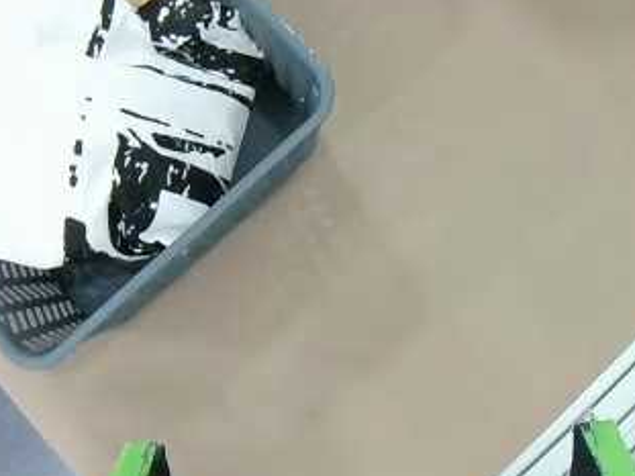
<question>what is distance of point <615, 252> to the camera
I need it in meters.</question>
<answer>0.479</answer>
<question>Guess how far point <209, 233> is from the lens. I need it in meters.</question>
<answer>0.411</answer>
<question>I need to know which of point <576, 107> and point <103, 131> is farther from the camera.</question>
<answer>point <576, 107></answer>
